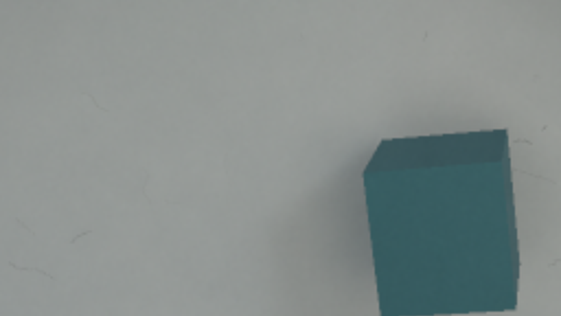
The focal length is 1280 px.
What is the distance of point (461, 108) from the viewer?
0.256 m

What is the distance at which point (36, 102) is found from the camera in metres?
0.256

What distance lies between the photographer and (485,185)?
0.757ft

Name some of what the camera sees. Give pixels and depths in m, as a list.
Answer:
- bowl (222,231): 0.273 m
- block (443,224): 0.234 m

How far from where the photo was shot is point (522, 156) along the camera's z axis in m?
0.256
